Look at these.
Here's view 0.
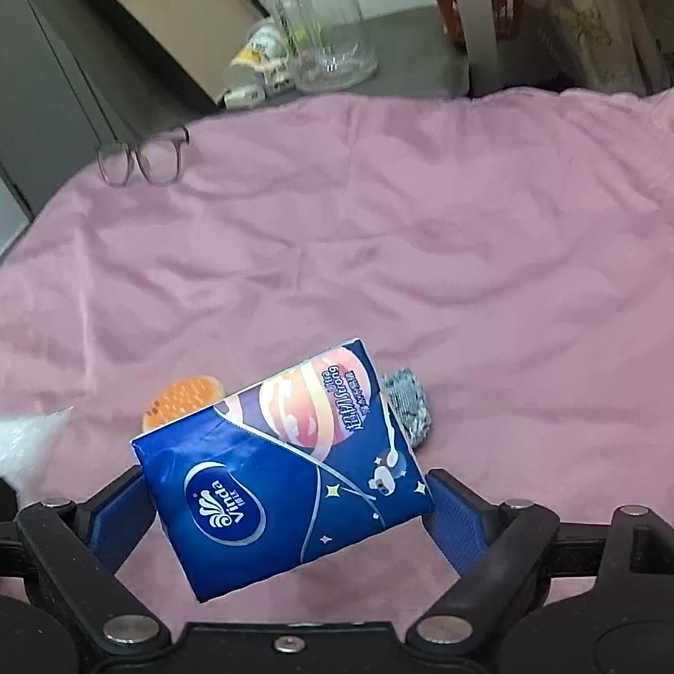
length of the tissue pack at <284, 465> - 64 mm
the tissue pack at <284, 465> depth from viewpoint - 125 mm
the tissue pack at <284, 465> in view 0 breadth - 46 mm
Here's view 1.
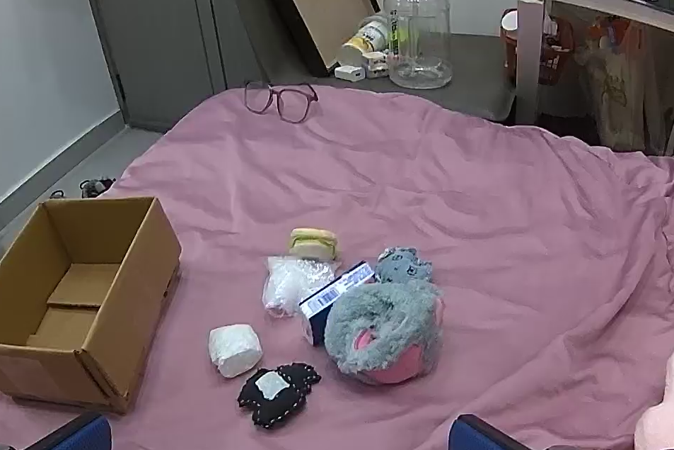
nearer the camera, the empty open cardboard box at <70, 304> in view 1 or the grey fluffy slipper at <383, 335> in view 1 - the grey fluffy slipper
